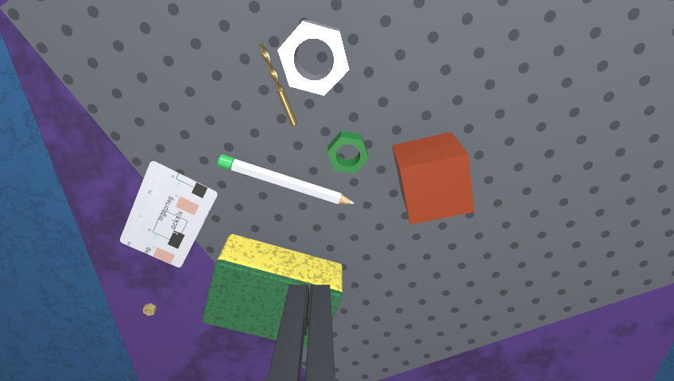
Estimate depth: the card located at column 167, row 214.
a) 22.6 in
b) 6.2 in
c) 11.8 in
c
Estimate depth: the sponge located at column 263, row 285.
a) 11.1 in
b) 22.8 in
a
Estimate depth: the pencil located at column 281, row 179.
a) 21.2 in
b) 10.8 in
b
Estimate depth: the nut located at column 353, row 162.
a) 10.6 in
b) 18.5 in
a
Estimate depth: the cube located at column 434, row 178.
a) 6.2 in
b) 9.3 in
b
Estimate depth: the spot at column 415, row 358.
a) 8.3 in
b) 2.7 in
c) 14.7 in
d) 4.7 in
c
